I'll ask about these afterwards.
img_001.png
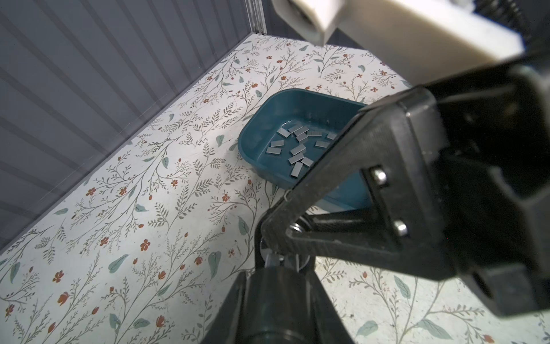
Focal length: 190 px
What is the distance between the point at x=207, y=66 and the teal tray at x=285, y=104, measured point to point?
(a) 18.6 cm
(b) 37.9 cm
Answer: b
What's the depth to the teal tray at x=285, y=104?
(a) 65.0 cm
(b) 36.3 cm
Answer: b
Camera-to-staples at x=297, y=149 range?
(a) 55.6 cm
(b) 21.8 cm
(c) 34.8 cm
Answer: c
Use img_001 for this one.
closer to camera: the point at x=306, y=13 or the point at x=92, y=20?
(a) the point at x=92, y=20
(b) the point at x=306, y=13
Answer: b
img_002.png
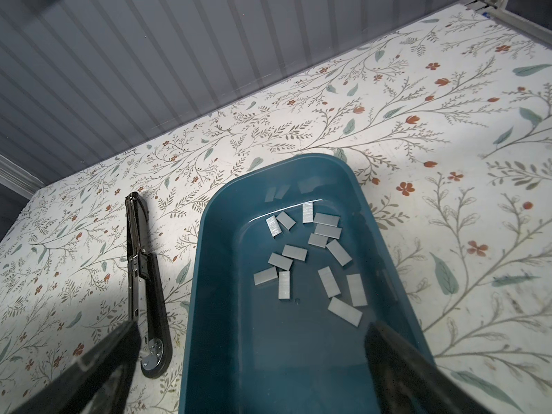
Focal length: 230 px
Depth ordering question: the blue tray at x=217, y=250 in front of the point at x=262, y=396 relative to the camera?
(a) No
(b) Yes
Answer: a
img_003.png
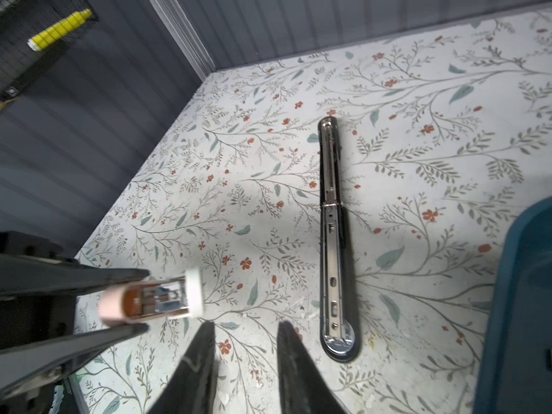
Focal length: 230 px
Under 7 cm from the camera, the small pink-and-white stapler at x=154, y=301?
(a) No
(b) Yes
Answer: a
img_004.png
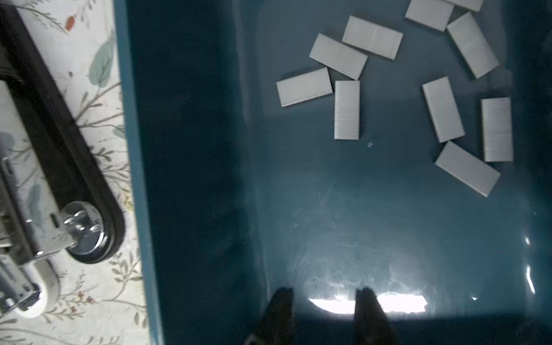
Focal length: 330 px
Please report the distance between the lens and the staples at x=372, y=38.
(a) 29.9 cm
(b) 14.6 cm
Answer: b
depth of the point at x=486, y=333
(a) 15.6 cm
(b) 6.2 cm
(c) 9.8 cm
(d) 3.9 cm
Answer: a
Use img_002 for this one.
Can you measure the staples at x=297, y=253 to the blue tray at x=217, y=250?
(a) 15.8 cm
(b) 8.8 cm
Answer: b
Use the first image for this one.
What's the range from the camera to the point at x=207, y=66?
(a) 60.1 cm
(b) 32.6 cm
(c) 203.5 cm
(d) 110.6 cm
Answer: a
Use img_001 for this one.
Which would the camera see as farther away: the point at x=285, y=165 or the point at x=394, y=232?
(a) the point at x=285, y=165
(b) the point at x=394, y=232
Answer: a
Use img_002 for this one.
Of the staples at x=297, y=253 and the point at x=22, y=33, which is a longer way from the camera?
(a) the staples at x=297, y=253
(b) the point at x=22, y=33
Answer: b
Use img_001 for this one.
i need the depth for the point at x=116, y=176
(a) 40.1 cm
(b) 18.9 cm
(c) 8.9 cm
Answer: a
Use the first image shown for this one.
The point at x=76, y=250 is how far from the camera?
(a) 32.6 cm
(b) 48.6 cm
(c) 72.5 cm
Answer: a
